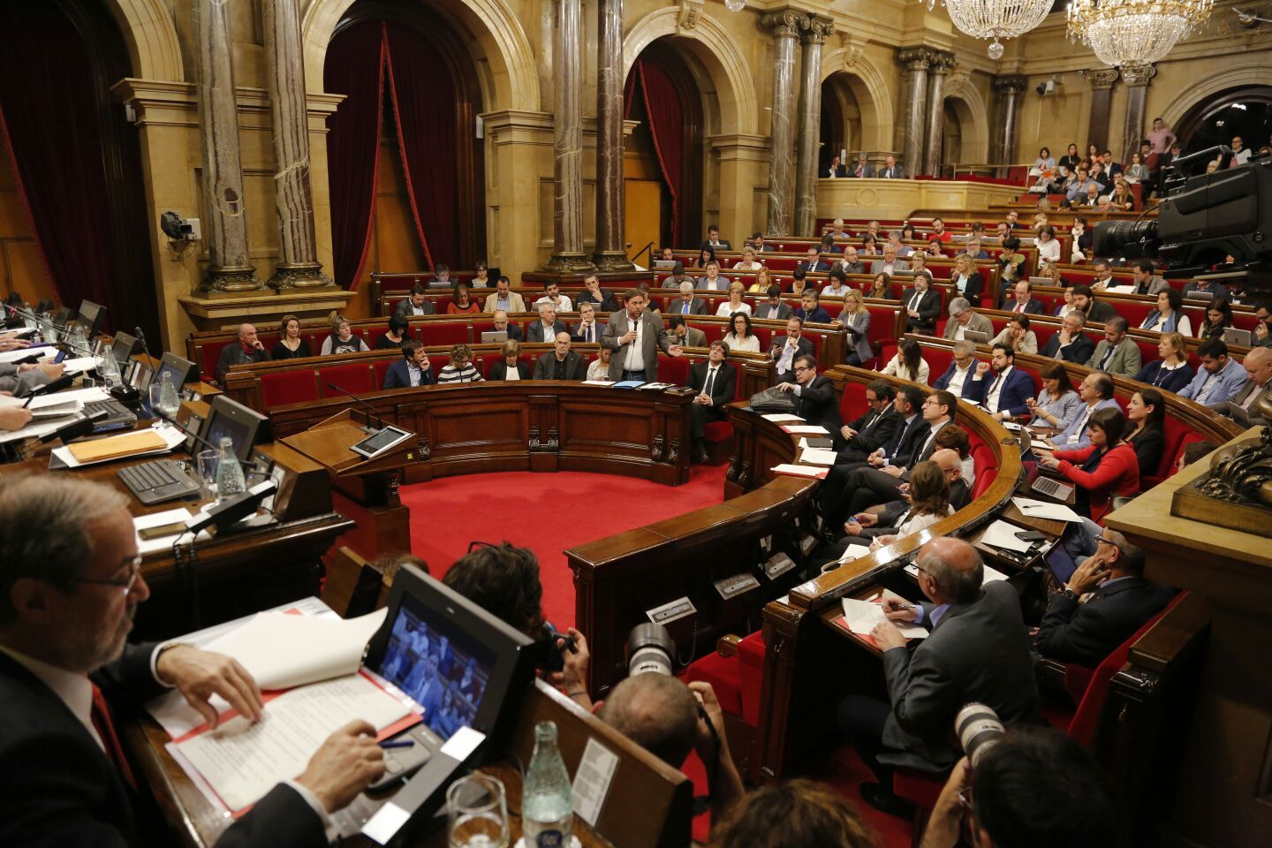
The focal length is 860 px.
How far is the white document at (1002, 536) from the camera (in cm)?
324.8
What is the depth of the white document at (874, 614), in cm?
273.6
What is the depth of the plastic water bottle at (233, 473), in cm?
258.2
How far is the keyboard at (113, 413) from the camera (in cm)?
365.4
